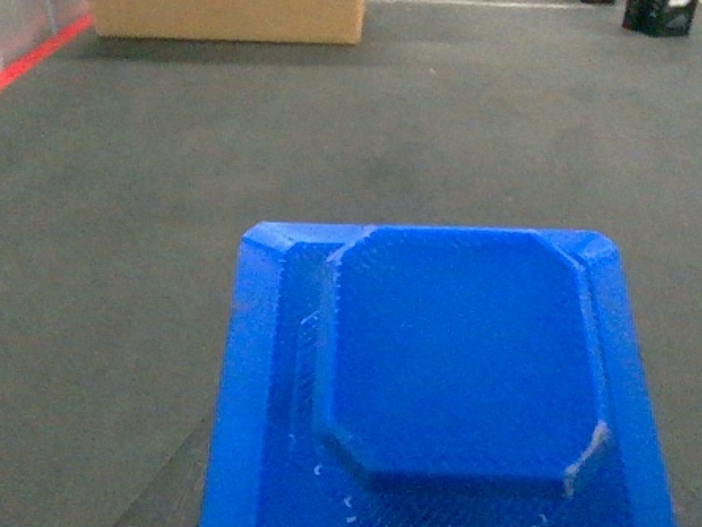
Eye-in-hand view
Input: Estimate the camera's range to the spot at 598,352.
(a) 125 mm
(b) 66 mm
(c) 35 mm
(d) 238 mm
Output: b
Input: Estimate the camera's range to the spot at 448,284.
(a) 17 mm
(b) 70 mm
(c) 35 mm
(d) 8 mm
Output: b
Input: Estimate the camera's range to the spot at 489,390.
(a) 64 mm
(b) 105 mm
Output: a
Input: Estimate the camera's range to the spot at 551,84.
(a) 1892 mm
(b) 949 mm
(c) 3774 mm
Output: b
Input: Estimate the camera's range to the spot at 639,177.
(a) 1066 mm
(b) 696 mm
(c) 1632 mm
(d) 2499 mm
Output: b
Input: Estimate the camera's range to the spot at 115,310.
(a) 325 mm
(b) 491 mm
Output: b
